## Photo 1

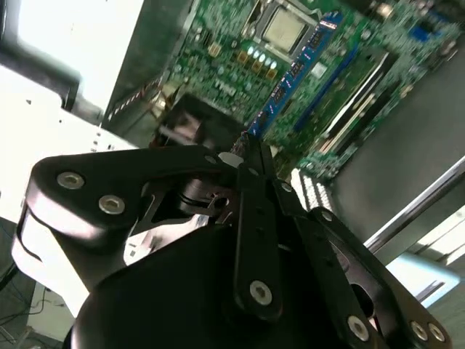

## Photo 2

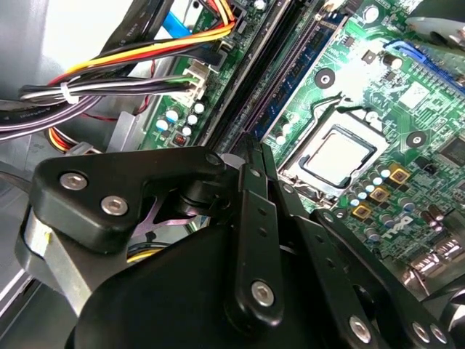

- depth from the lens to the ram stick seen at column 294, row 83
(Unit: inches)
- 6.7 inches.
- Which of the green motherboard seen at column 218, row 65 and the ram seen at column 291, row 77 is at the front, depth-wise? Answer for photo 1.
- The ram.
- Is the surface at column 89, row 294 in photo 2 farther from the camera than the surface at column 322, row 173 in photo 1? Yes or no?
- No.
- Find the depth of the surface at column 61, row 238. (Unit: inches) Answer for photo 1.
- 2.9 inches.
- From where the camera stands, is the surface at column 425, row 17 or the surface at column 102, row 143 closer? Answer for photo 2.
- The surface at column 425, row 17.
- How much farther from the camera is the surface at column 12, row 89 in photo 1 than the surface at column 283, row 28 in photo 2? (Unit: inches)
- 1.7 inches.
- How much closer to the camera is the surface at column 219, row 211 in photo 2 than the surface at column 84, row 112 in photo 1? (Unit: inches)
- 3.8 inches.
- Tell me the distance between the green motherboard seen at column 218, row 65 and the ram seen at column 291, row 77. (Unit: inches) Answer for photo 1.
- 7.2 inches.
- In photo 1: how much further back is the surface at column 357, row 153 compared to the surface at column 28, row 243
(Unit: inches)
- 10.8 inches.
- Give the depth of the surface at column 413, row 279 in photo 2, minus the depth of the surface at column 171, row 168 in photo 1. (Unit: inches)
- 5.5 inches.
